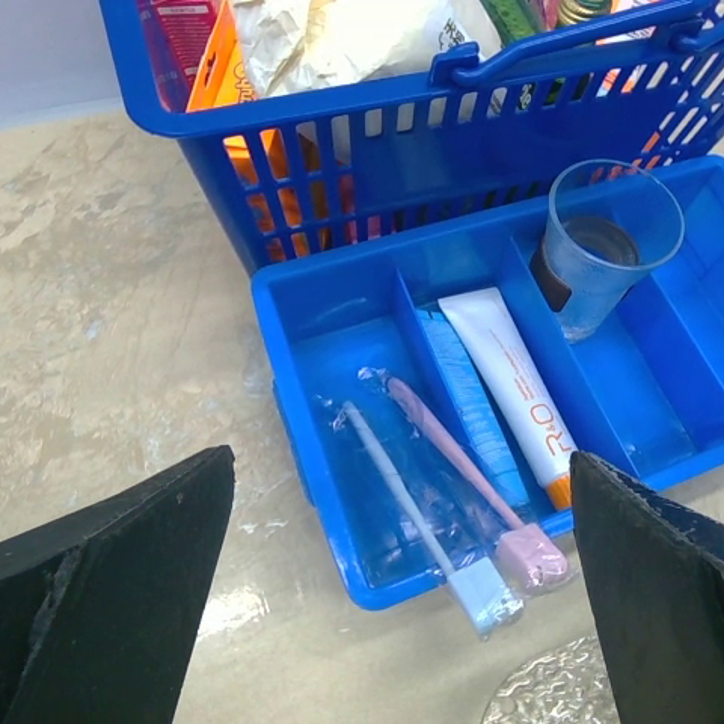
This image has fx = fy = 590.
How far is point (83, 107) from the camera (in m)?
0.49
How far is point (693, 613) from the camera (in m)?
0.08
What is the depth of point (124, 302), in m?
0.42
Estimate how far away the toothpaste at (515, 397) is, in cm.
39.3
